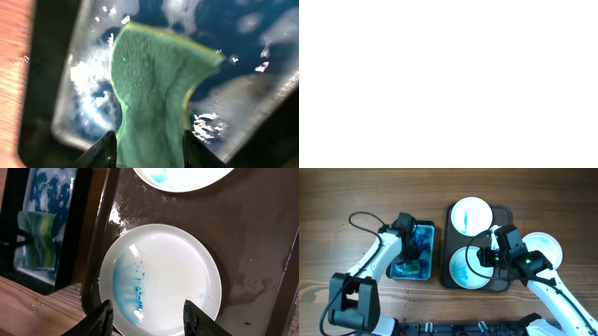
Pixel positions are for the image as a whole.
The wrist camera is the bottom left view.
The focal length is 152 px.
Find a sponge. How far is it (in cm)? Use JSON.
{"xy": [40, 238], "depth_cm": 29.2}
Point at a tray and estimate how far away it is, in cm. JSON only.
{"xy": [253, 238], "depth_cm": 20.1}
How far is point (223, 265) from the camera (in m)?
0.213
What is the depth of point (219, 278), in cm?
20.2
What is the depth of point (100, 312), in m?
0.073
